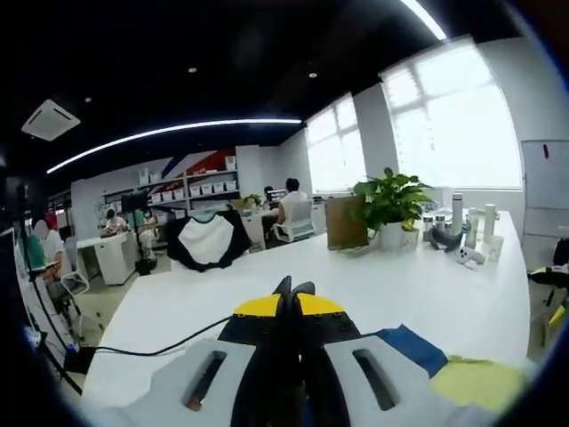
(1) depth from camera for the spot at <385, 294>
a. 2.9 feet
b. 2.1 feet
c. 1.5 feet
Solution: c. 1.5 feet
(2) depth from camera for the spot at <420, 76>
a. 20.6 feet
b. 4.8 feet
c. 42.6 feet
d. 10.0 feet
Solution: b. 4.8 feet
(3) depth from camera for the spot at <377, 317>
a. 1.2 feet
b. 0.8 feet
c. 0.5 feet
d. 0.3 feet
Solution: a. 1.2 feet
